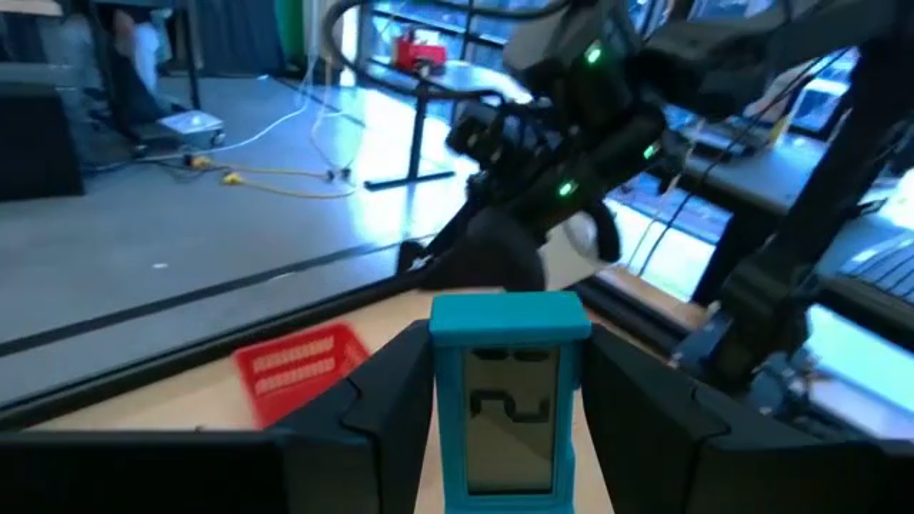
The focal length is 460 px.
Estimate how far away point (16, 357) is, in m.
1.423
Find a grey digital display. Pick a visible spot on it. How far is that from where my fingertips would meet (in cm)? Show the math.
Where the fingertips would meet: pixel (504, 342), depth ~ 11.0 cm
Grey digital display: pixel (509, 376), depth ~ 10.4 cm
Ahead = object depth - fingertip depth = 10.4 - 11.0 = -0.6 cm
Right of the fingertips ~ 0.1 cm
Down from the fingertips ~ 0.7 cm
Distance = sqrt(ahead**2 + right**2 + down**2) = sqrt((-0.6)**2 + 0.1**2 + 0.7**2) = 0.9 cm
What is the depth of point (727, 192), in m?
0.876
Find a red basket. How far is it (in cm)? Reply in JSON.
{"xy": [290, 366], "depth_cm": 45.1}
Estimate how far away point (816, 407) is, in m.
0.547
